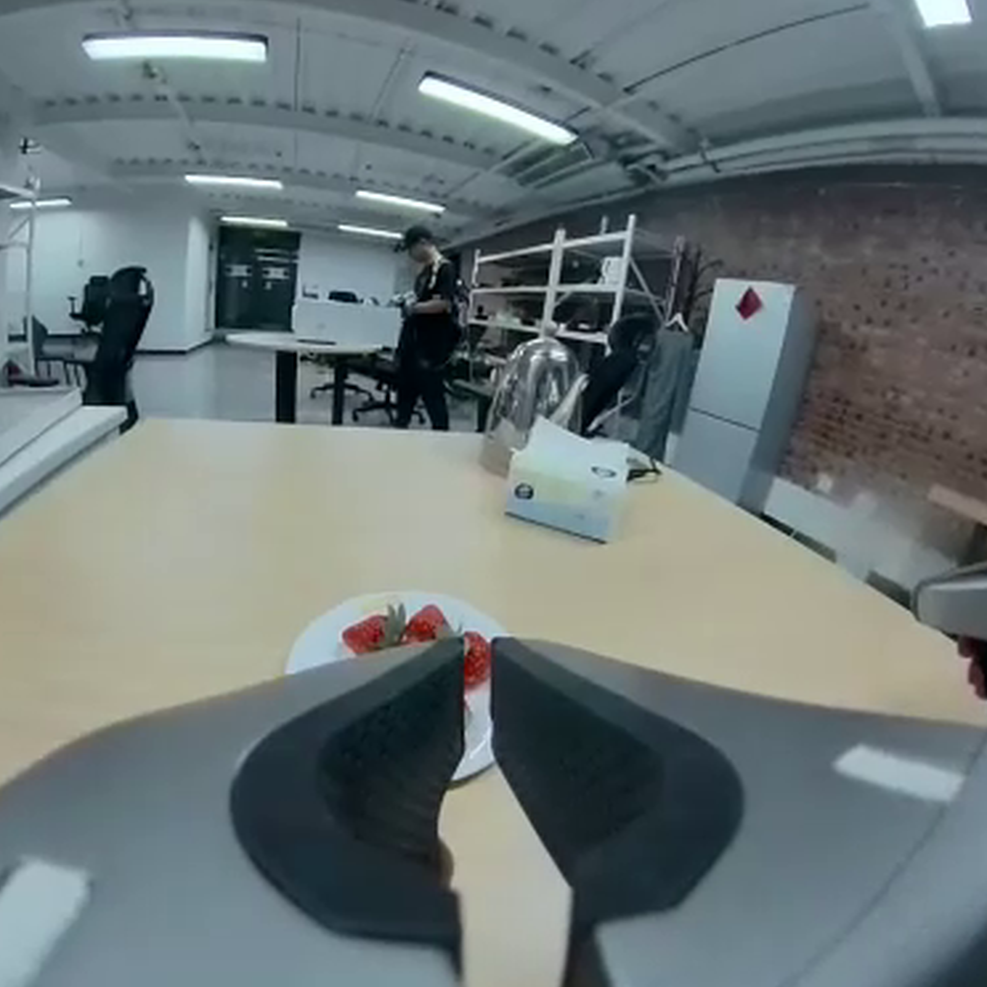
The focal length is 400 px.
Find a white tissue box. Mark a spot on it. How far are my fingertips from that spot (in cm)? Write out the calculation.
Where the fingertips would meet: pixel (496, 638), depth ~ 11.0 cm
White tissue box: pixel (566, 484), depth ~ 43.9 cm
Forward = object depth - fingertip depth = 43.9 - 11.0 = 32.9 cm
Right of the fingertips ~ 10.1 cm
Down from the fingertips ~ -2.0 cm
Distance = sqrt(forward**2 + right**2 + down**2) = sqrt(32.9**2 + 10.1**2 + (-2.0)**2) = 34.5 cm
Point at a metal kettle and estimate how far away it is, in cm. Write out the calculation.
Location: (537, 378)
Edge pixels: (495, 396), (569, 419)
Apparent size = sqrt((569 - 495)**2 + (419 - 396)**2) = 77 px
True size ~ 11.6 cm
Distance = focal length * true size / apparent size = 400 * 11.6 / 77 = 60.3 cm
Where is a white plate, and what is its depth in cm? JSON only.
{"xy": [319, 643], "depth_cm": 23.8}
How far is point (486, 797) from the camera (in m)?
0.17
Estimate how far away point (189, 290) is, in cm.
467.3
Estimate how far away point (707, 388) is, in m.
2.29
